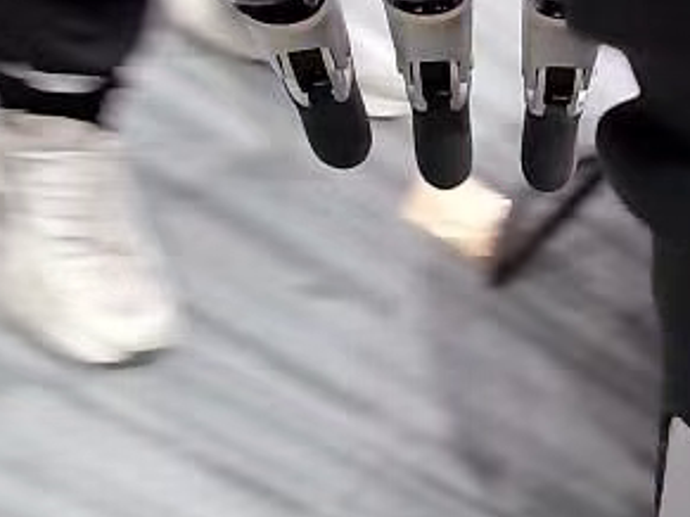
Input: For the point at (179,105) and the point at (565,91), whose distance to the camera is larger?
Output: The point at (179,105).
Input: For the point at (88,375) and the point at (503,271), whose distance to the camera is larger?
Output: The point at (503,271).
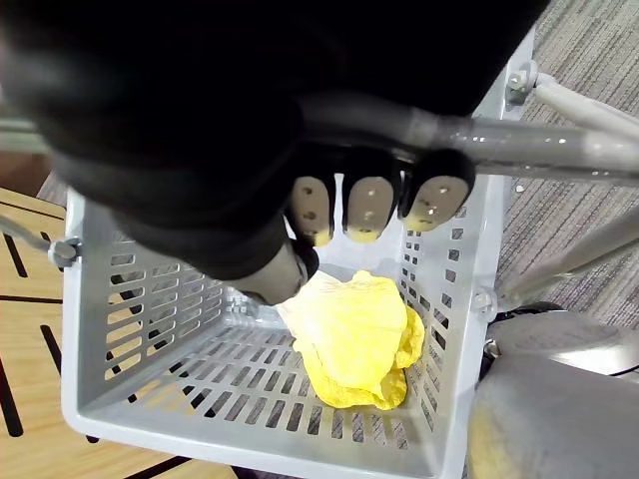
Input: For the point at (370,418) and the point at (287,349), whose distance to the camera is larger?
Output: The point at (287,349).
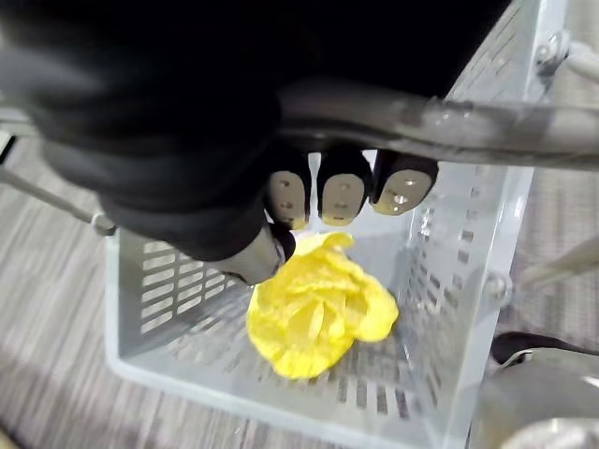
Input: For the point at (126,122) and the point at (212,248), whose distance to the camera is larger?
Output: The point at (212,248).
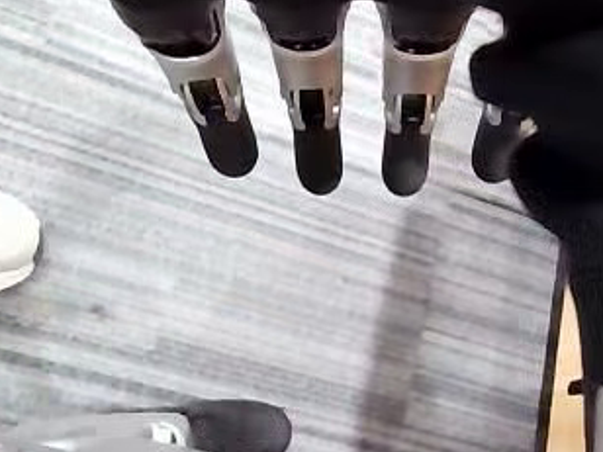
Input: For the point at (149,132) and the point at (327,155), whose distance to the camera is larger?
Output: The point at (149,132).
